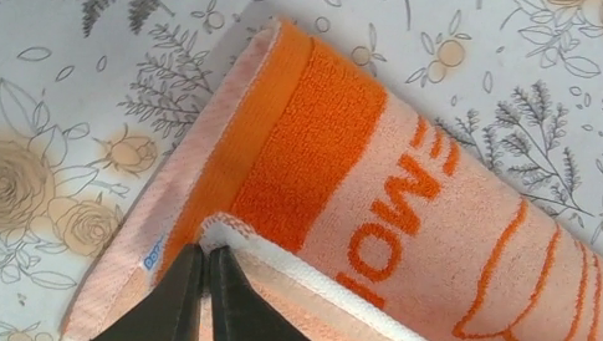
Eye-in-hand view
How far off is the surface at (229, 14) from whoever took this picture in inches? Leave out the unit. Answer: 8.5
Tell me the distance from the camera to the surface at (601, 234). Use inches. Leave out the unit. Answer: 12.3
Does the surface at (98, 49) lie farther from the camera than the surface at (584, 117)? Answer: no
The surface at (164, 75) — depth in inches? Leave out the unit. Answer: 8.5
